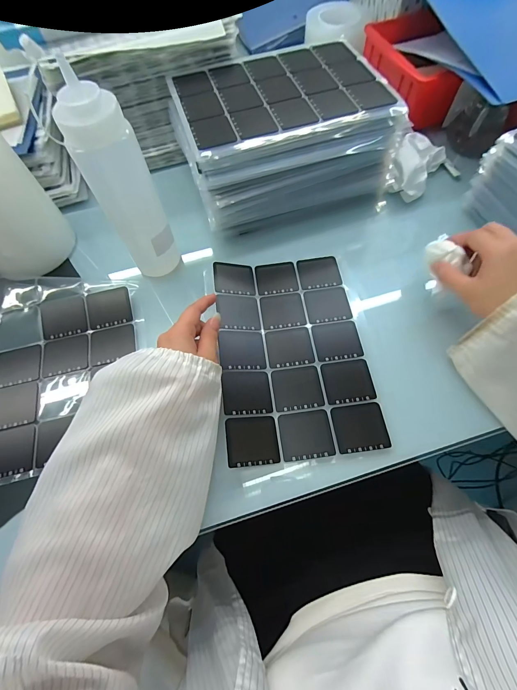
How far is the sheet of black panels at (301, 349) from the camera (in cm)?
37.2
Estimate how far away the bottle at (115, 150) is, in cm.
34.5
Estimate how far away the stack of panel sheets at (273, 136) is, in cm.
46.0
